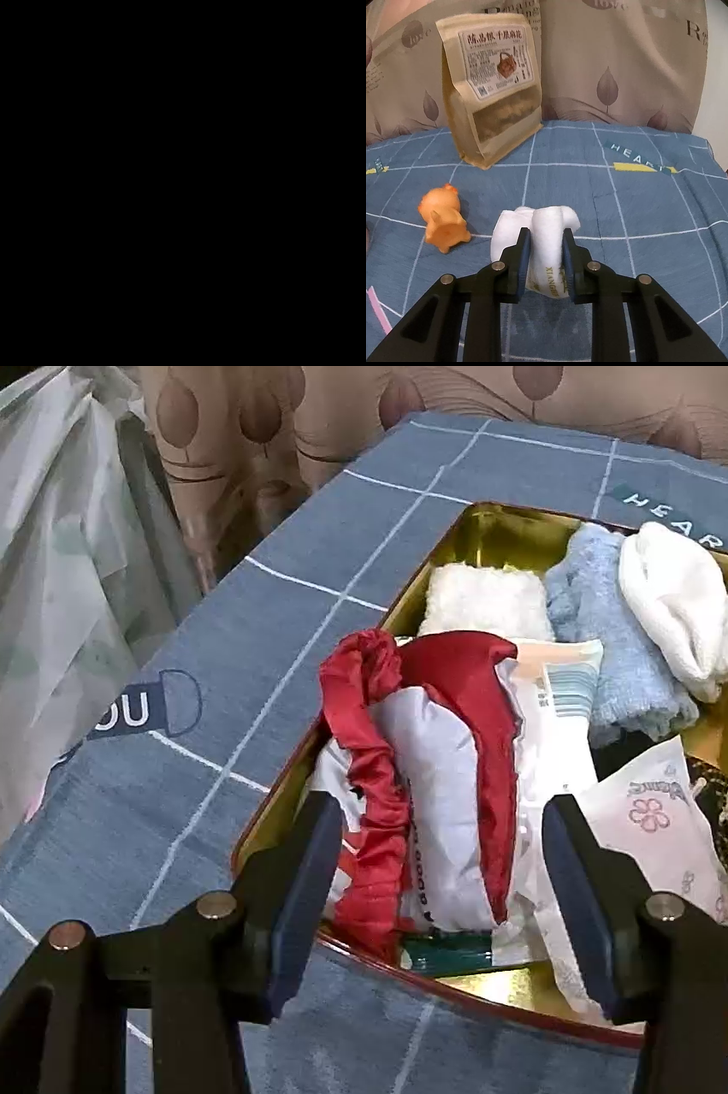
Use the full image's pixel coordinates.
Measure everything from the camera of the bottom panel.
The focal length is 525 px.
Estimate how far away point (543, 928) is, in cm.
15.1
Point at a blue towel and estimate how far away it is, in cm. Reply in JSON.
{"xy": [607, 637], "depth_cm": 21.3}
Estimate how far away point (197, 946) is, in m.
0.064
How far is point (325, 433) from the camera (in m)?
0.510
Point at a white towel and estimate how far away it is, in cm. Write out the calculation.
Pixel: (489, 597)
Opposite edges: (426, 598), (546, 605)
Span in pixels = sqrt((546 - 426)^2 + (605 - 598)^2) = 120 px
Real span ≈ 5.6 cm
Distance = focal length * real span / span in pixels = 525 * 5.6 / 120 = 24.5 cm
